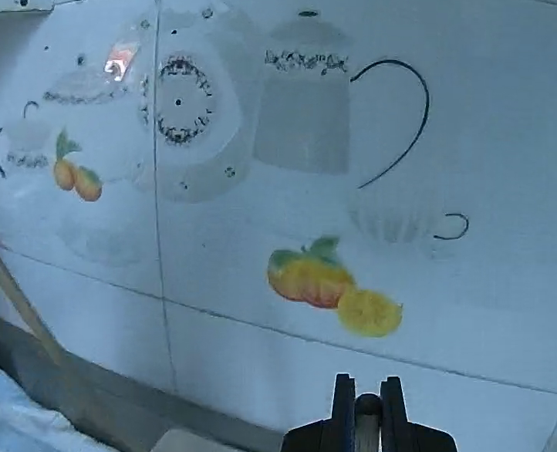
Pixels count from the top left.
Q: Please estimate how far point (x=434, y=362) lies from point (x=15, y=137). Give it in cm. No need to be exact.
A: I'd say 43 cm.
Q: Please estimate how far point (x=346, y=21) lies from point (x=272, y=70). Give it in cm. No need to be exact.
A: I'd say 6 cm.
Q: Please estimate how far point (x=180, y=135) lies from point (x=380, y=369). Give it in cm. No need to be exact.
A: I'd say 22 cm.
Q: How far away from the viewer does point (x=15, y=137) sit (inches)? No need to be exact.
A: Looks like 17 in.
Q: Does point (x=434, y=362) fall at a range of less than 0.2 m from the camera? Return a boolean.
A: false
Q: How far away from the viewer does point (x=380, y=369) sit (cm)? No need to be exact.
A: About 33 cm.
